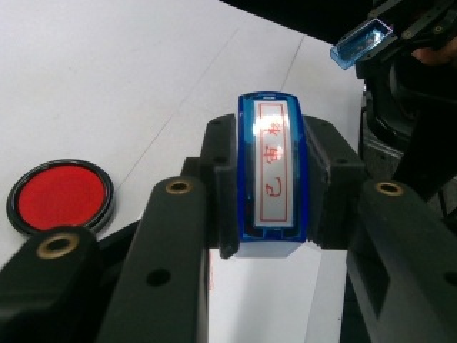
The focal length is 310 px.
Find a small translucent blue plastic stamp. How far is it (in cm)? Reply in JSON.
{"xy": [370, 33], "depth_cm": 27.2}
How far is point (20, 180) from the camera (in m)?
0.222
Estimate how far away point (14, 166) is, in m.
0.241
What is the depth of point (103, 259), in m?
0.070
